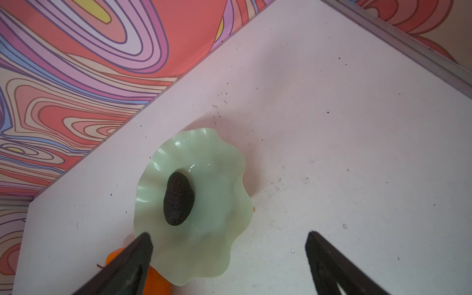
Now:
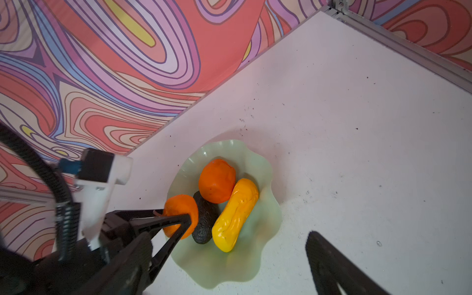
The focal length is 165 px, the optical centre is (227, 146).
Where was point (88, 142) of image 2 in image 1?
[46, 136]
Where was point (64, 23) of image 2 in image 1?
out of view
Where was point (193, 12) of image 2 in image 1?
out of view
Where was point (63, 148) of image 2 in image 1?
[16, 144]
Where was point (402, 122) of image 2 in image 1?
[370, 104]
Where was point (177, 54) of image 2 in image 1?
[139, 32]
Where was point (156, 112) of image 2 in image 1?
[123, 100]
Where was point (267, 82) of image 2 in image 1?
[240, 64]
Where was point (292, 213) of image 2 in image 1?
[264, 202]
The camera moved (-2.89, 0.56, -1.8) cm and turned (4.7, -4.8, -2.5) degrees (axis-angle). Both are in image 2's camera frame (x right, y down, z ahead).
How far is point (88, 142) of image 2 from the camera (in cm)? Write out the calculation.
Match in image 1: (46, 136)
Lens distortion: small
Corrected for the turn = (46, 136) rotated by (-4.7, 4.8, 2.5) degrees = (75, 143)
Parallax in x = 75 - 88 = -13 px
Pixels from centre = 75 - 227 = -152 px
Depth = (focal length · move right - pixels from centre · move ahead) / parallax = (165 · (-2.89) - (-152) · (-1.8)) / (-13) = (-476.85 - 273.6) / (-13) = -750.45 / (-13) = 57.7 cm
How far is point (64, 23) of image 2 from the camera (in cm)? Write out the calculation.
Match in image 1: out of view, so can't triangulate
Depth by eye ≈ 34.6 cm
